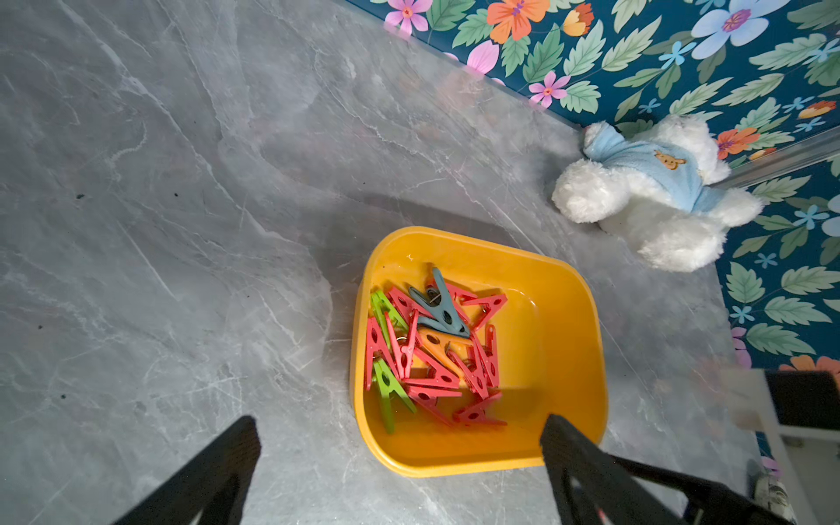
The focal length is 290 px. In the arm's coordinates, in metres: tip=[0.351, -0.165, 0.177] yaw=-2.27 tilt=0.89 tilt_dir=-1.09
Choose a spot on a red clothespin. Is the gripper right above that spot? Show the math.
Red clothespin: pixel (470, 414)
Spot straight below the gripper: (320, 395)
Gap right in the image ~ 0.140 m
Gap up in the image ~ -0.021 m
Image right, in the arm's axes = (cos(yaw), sin(yaw)) = (cos(-2.27), sin(-2.27)) = (-0.644, -0.765)
Image up, in the arm's axes = (-sin(yaw), cos(yaw)) = (0.765, -0.644)
Move = gap right * image right + gap up * image up = 0.140 * (-0.644, -0.765) + (-0.021) * (0.765, -0.644) = (-0.106, -0.094) m
Goal = tip + move = (0.351, -0.165) + (-0.106, -0.094) = (0.245, -0.259) m
Distance to move = sqrt((-0.106)**2 + (-0.094)**2) = 0.142 m
Lined up (within 0.02 m)? 0.142 >= 0.02, so no
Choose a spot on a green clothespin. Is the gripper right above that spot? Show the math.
Green clothespin: pixel (389, 385)
Spot straight below the gripper: (320, 395)
Gap right in the image ~ 0.052 m
Gap up in the image ~ 0.006 m
Image right, in the arm's axes = (cos(yaw), sin(yaw)) = (cos(-2.27), sin(-2.27)) = (-0.644, -0.765)
Image up, in the arm's axes = (-sin(yaw), cos(yaw)) = (0.765, -0.644)
Move = gap right * image right + gap up * image up = 0.052 * (-0.644, -0.765) + 0.006 * (0.765, -0.644) = (-0.029, -0.044) m
Goal = tip + move = (0.351, -0.165) + (-0.029, -0.044) = (0.322, -0.209) m
Distance to move = sqrt((-0.029)**2 + (-0.044)**2) = 0.053 m
Lined up (within 0.02 m)? 0.053 >= 0.02, so no
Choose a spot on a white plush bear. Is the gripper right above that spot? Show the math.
White plush bear: pixel (637, 188)
Spot straight below the gripper: (320, 395)
Gap right in the image ~ 0.372 m
Gap up in the image ~ 0.227 m
Image right, in the arm's axes = (cos(yaw), sin(yaw)) = (cos(-2.27), sin(-2.27)) = (-0.644, -0.765)
Image up, in the arm's axes = (-sin(yaw), cos(yaw)) = (0.765, -0.644)
Move = gap right * image right + gap up * image up = 0.372 * (-0.644, -0.765) + 0.227 * (0.765, -0.644) = (-0.066, -0.431) m
Goal = tip + move = (0.351, -0.165) + (-0.066, -0.431) = (0.285, -0.596) m
Distance to move = sqrt((-0.066)**2 + (-0.431)**2) = 0.436 m
Lined up (within 0.02 m)? 0.436 >= 0.02, so no
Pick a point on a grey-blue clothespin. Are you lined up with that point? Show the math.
Grey-blue clothespin: pixel (447, 323)
Spot straight below the gripper: (320, 395)
Gap right in the image ~ 0.107 m
Gap up in the image ~ 0.056 m
Image right, in the arm's axes = (cos(yaw), sin(yaw)) = (cos(-2.27), sin(-2.27)) = (-0.644, -0.765)
Image up, in the arm's axes = (-sin(yaw), cos(yaw)) = (0.765, -0.644)
Move = gap right * image right + gap up * image up = 0.107 * (-0.644, -0.765) + 0.056 * (0.765, -0.644) = (-0.026, -0.118) m
Goal = tip + move = (0.351, -0.165) + (-0.026, -0.118) = (0.325, -0.283) m
Distance to move = sqrt((-0.026)**2 + (-0.118)**2) = 0.121 m
Lined up (within 0.02 m)? 0.121 >= 0.02, so no
